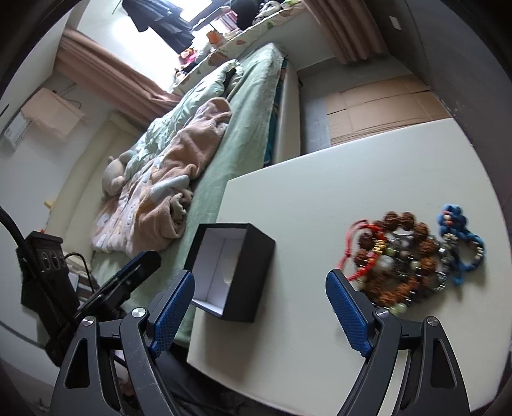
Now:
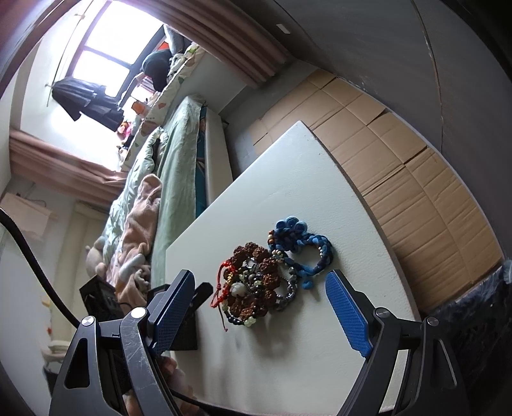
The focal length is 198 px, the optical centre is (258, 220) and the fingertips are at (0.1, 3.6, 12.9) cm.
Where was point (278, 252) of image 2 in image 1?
[453, 237]
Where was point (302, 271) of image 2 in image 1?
[460, 265]
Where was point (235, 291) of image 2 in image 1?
[385, 265]
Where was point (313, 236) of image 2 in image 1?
[471, 233]
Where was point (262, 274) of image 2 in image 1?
[421, 255]
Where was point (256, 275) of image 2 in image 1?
[409, 254]
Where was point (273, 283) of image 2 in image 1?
[431, 269]
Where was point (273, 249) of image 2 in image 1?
[447, 232]
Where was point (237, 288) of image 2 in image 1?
[389, 263]
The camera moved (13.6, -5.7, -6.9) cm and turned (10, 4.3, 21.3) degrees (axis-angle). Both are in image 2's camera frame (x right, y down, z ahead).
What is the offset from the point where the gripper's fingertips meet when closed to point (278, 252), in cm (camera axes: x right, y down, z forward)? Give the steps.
Match in image 1: (453, 237)
Lens distortion: too large to triangulate
Depth ≈ 18.7 cm
Right of the camera = (x − centre x) × depth / focal length = (278 − 258) × 18.7 / 198 = 1.9 cm
Down from the camera = (y − centre y) × depth / focal length = (252 − 220) × 18.7 / 198 = 3.0 cm
Offset = (right, down, depth) − fingertips = (1.9, 3.0, 18.7) − (0.1, 3.6, 12.9) = (1.8, -0.6, 5.8) cm
Between the fingers? no
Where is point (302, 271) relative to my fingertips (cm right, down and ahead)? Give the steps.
Match in image 1: (460, 265)
Lens distortion: too large to triangulate
Depth ≈ 18.1 cm
Right of the camera ≈ 4.1 cm
Down from the camera ≈ 4.9 cm
Offset = (right, down, depth) − fingertips = (4.1, 4.9, 18.1) − (0.1, 3.6, 12.9) = (4.0, 1.3, 5.2) cm
Between the fingers? no
